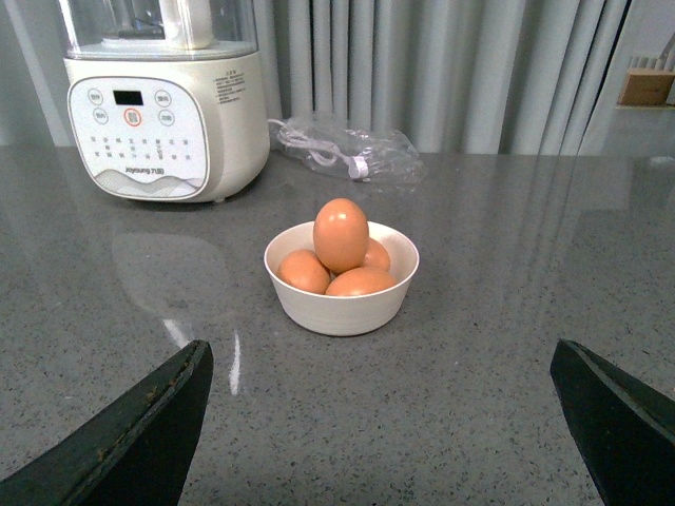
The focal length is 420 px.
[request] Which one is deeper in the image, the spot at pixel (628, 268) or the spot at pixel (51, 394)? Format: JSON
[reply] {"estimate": "spot at pixel (628, 268)"}
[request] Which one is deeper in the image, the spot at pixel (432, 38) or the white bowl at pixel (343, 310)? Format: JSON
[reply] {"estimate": "spot at pixel (432, 38)"}
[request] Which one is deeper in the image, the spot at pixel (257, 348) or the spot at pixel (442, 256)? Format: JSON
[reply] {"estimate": "spot at pixel (442, 256)"}
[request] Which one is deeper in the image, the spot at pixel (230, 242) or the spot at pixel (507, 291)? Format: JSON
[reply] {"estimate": "spot at pixel (230, 242)"}
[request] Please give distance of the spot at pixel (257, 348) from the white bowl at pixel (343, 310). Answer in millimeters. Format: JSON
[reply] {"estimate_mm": 69}
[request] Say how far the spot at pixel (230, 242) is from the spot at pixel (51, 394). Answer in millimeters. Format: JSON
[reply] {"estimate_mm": 210}
